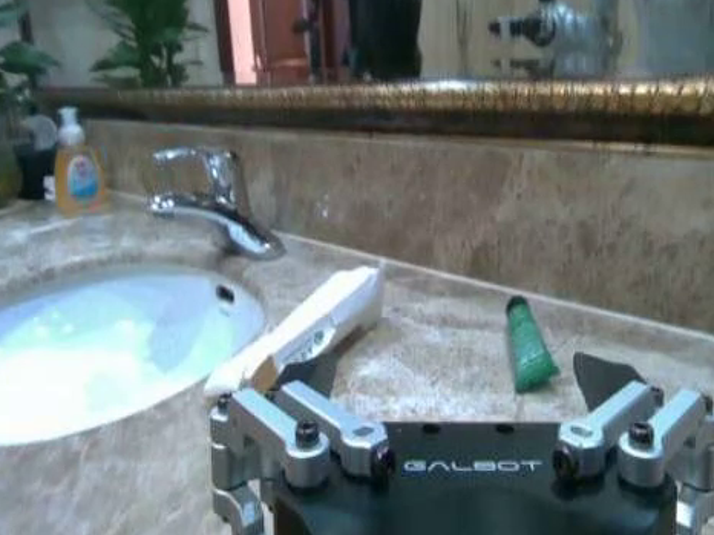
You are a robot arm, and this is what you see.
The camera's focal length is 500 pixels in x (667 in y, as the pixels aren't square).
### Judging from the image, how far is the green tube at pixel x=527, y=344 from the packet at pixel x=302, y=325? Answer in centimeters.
About 19 cm apart.

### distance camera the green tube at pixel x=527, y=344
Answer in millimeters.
The green tube at pixel x=527, y=344 sits about 426 mm away.

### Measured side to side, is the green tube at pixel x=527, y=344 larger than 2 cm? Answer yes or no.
Yes

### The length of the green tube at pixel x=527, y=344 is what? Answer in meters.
It's 0.08 m long.

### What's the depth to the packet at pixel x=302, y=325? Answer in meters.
It's roughly 0.43 m from the lens.

